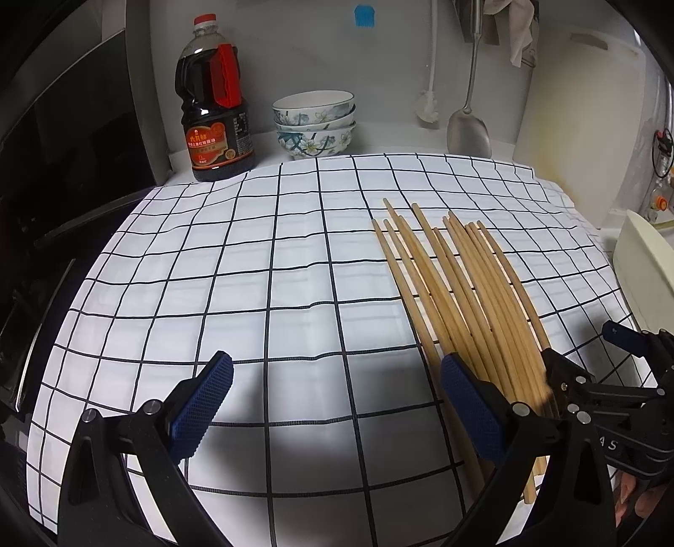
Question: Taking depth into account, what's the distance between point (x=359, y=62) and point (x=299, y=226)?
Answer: approx 0.319 m

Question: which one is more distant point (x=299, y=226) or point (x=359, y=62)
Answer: Point (x=359, y=62) lies farther out.

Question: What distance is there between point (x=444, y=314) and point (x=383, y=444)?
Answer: The distance is about 0.096 m.

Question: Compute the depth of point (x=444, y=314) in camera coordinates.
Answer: Roughly 0.164 m.

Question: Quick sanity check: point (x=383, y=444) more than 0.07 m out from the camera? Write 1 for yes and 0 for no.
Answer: 1

